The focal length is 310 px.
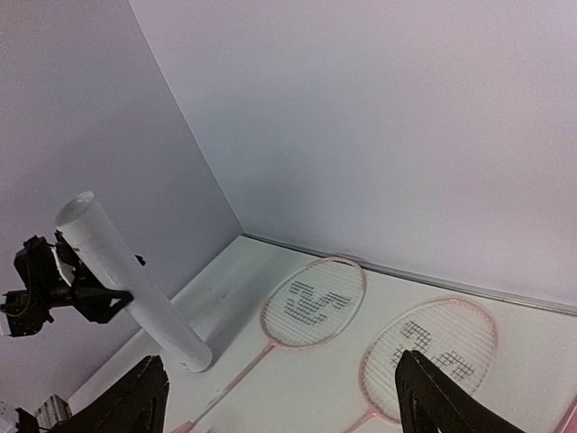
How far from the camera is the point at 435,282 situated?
1.744 feet

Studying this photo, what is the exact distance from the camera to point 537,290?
15.57 inches

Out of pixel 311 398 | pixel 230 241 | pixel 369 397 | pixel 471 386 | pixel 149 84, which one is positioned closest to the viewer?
pixel 471 386

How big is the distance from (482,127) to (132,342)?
0.865 m

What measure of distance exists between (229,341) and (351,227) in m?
0.345

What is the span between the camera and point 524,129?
292 millimetres

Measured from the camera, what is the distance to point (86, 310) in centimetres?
37.5

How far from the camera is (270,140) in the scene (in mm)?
619

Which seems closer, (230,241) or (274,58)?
(274,58)

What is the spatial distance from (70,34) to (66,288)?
57.2 cm

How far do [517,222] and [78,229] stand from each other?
1.976 feet

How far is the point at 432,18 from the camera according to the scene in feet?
0.938

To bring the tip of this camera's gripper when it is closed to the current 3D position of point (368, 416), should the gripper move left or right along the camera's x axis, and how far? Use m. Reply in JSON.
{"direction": "right", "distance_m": 0.126}

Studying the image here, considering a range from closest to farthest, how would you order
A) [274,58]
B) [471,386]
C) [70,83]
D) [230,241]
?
1. [471,386]
2. [274,58]
3. [70,83]
4. [230,241]

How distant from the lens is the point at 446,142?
0.381 meters

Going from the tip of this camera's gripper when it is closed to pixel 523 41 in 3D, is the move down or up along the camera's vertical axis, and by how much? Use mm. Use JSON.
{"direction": "up", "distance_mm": 246}

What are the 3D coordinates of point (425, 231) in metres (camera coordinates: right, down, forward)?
(0.250, 0.025, 0.504)

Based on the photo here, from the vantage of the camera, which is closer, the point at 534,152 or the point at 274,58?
the point at 534,152

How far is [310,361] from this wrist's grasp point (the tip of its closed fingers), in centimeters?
45.2

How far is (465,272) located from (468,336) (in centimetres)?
12.8

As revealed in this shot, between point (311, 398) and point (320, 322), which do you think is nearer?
point (311, 398)

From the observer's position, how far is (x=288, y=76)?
48.5cm

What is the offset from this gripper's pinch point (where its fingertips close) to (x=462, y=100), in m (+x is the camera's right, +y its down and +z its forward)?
(0.230, -0.200, 0.236)

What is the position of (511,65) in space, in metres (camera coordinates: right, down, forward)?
(0.263, -0.173, 0.258)

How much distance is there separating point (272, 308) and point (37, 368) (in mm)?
623

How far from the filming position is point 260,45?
476mm

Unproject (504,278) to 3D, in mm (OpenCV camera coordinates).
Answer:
(386, 106, 437)
